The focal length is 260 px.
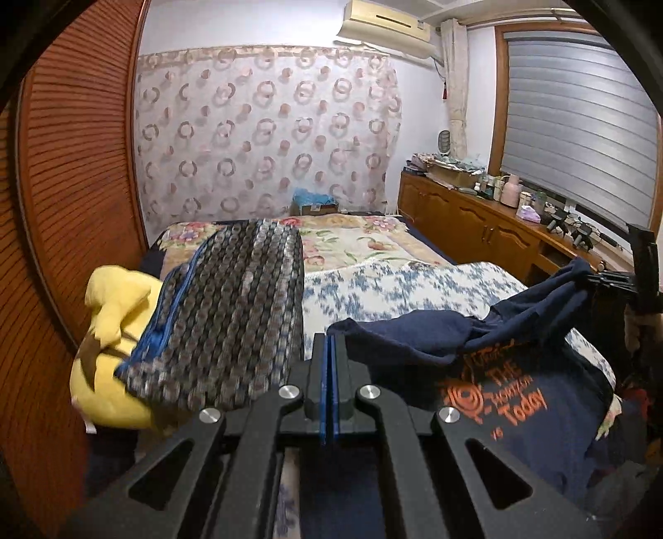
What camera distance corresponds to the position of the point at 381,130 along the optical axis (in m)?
1.944

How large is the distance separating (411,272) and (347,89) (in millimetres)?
1940

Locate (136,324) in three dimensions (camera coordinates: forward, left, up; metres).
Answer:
(0.413, 0.401, -0.101)

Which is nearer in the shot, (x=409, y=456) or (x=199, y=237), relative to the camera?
(x=409, y=456)

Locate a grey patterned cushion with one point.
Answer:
[232,307]

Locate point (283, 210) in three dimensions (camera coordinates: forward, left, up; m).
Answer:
(2.116, 0.388, 0.552)

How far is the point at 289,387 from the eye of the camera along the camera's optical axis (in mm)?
79

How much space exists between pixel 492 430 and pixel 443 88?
9.173ft

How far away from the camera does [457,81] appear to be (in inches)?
60.38

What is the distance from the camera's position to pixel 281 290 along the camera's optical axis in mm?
286

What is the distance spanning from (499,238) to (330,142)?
1.507m

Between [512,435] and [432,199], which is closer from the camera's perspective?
[512,435]

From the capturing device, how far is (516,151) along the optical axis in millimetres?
1430

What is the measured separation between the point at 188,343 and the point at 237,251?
0.163 m

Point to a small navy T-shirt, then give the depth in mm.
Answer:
(517, 394), 243 mm

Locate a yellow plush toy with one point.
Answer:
(107, 331)

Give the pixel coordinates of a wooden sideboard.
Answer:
(477, 219)

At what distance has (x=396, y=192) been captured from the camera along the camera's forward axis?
2.348 meters

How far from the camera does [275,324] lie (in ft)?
0.788

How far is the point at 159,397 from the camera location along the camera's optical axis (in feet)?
0.511

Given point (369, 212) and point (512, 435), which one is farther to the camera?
point (369, 212)
